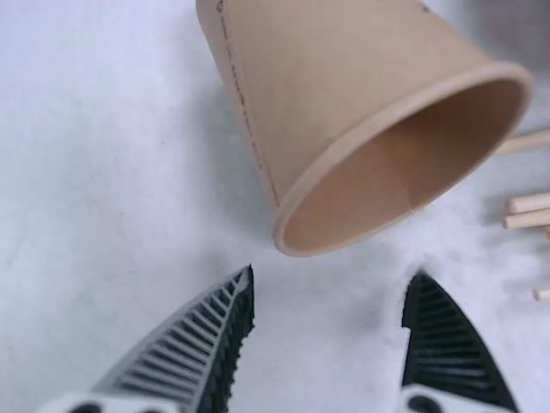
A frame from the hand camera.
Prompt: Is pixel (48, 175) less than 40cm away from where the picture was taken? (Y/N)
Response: Y.

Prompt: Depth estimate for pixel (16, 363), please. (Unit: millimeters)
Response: 167mm.

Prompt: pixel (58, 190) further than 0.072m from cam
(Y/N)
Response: Y.

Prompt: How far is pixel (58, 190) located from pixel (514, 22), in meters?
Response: 0.196m.

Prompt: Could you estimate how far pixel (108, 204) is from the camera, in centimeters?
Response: 16.6cm.

